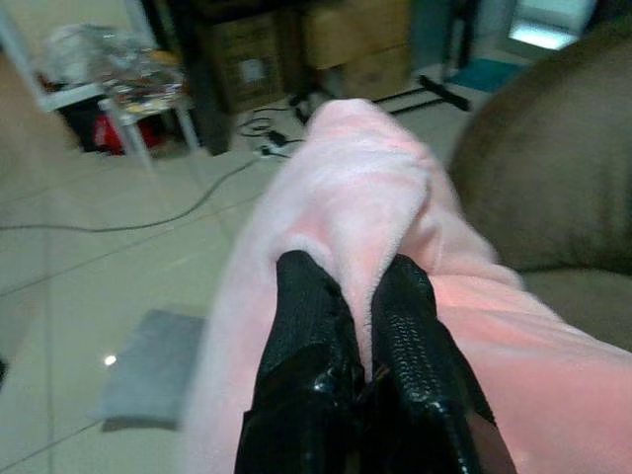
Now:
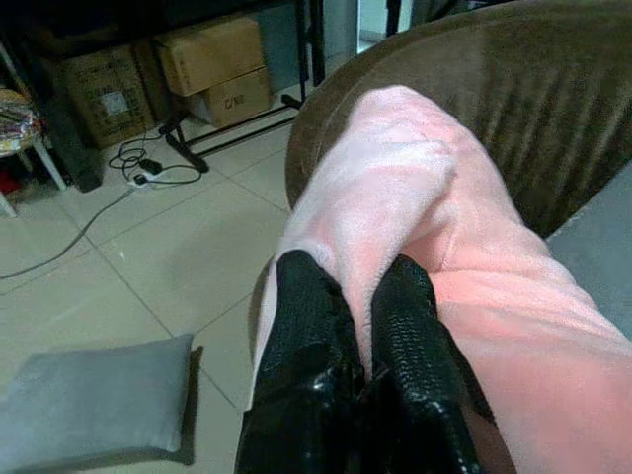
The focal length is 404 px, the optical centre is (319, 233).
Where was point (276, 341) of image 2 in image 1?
on the gripper
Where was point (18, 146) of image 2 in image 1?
[165, 106]
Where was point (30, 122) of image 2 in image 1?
[178, 84]
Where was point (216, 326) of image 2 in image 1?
hidden
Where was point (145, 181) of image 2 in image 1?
[269, 152]
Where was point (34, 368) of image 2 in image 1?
[153, 324]
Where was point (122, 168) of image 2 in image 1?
[250, 136]
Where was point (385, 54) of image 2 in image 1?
[612, 44]
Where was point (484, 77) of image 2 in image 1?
out of view
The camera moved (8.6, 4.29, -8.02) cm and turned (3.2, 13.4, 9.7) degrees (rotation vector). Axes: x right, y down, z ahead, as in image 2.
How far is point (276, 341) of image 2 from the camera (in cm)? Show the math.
In image 1: it moves with the camera, so can't triangulate
Depth by eye: about 6.4 cm
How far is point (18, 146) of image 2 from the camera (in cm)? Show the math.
In image 1: (165, 106)
Lens distortion: small
Without the rotation = (165, 106) rotated by (-3.2, -13.4, -9.7) degrees = (27, 154)
Parallax in x = 27 - 18 = 9 px, too small to triangulate
Depth by eye: about 140.4 cm
